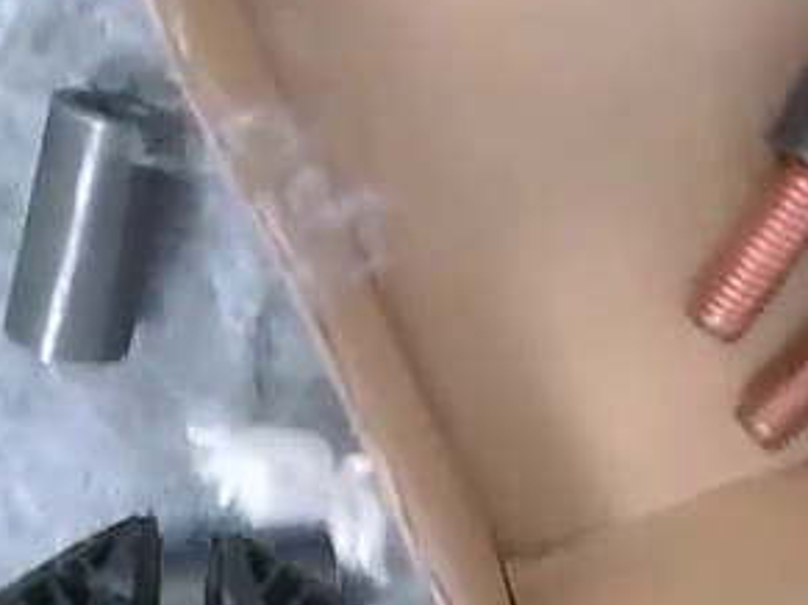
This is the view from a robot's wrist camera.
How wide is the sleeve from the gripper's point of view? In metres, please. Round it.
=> 0.02 meters
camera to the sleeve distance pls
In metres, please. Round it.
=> 0.16 meters
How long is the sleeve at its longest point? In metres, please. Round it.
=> 0.04 meters
